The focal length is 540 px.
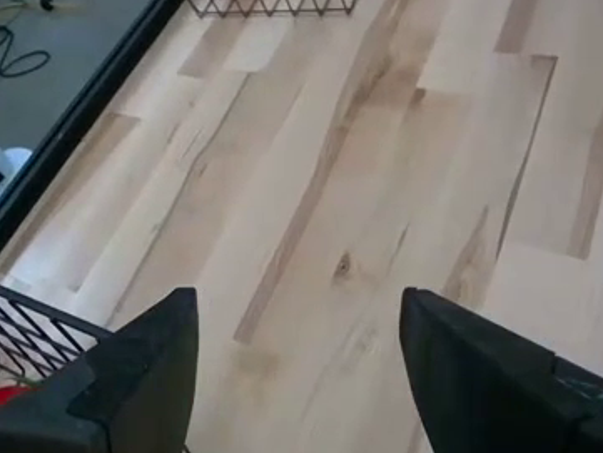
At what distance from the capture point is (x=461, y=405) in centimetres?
8.3

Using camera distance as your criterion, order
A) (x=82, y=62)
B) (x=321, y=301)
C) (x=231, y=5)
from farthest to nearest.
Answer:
(x=82, y=62)
(x=231, y=5)
(x=321, y=301)

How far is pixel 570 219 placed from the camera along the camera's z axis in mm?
324

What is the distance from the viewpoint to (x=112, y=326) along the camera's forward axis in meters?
0.36

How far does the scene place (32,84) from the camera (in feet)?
6.81

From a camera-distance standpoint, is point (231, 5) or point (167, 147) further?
point (231, 5)

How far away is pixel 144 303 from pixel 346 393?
15.1 cm

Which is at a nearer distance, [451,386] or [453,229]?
[451,386]

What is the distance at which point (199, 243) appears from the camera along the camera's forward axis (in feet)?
1.25

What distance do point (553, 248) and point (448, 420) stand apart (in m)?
0.26

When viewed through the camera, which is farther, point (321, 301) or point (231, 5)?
point (231, 5)

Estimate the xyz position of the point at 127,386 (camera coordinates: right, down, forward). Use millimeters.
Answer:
(-22, 20, 65)

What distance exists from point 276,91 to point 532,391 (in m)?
0.40

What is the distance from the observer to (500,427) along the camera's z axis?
0.241 ft

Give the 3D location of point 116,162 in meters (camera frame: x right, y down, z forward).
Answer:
(-0.158, -0.054, 0.446)

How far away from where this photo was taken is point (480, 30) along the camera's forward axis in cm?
42.2

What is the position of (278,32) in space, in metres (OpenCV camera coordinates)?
(-0.022, -0.175, 0.484)

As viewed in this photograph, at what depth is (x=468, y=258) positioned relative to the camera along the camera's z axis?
12.89 inches

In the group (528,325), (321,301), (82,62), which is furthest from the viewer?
(82,62)

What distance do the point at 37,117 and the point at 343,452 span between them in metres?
2.02

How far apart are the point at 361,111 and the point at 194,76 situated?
0.545ft

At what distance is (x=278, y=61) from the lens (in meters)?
0.46
